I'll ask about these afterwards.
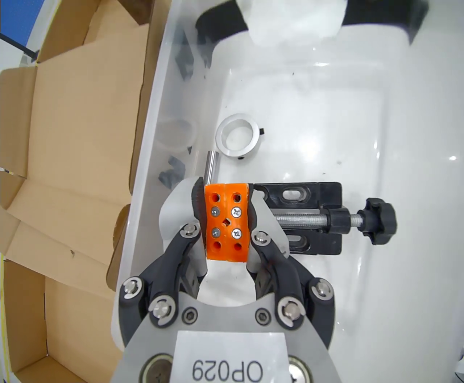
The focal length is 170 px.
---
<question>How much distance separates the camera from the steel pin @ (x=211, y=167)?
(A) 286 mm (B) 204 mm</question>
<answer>B</answer>
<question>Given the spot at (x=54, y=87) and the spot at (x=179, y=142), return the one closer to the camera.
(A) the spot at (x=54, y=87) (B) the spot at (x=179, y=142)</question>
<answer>B</answer>
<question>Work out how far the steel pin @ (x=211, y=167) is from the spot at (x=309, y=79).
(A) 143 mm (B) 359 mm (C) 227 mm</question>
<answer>A</answer>
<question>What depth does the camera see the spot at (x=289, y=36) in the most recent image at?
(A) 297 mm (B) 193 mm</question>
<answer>B</answer>
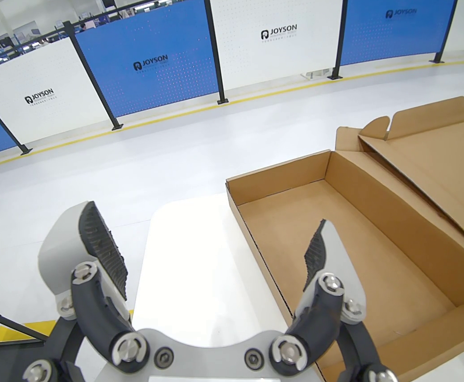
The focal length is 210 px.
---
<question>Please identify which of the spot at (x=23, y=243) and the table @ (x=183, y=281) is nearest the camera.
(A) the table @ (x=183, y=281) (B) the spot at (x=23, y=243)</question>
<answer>A</answer>
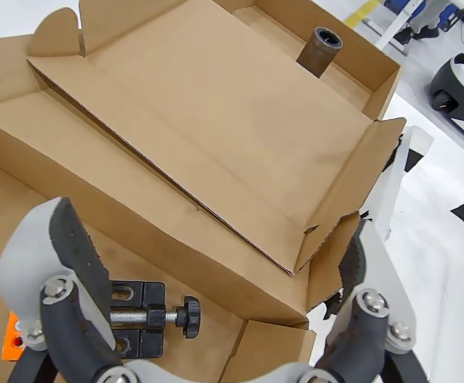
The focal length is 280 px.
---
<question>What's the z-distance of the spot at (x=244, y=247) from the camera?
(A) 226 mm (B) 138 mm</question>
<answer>A</answer>
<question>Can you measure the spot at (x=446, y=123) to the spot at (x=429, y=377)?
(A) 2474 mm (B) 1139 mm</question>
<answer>A</answer>
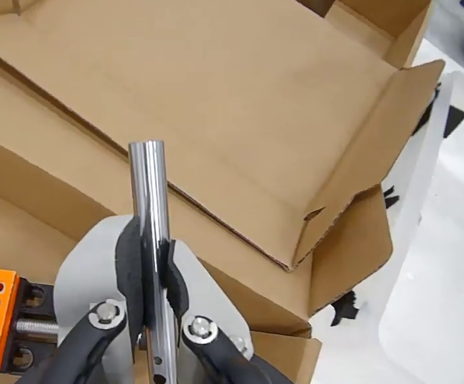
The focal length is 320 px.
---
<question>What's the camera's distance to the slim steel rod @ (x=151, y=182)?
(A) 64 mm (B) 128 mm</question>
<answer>B</answer>
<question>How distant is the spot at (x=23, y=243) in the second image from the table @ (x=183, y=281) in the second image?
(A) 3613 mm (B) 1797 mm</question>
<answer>B</answer>
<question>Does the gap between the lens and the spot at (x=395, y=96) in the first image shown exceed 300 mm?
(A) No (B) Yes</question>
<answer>A</answer>
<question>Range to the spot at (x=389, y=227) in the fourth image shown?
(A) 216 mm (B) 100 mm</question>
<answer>A</answer>
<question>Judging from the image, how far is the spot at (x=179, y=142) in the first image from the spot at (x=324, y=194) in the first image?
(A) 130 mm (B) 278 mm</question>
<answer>A</answer>
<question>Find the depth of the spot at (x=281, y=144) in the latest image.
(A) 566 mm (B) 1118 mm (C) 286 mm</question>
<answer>C</answer>
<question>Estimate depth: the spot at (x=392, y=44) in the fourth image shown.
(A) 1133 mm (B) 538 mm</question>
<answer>B</answer>
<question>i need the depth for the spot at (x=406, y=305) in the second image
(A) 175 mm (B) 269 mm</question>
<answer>B</answer>
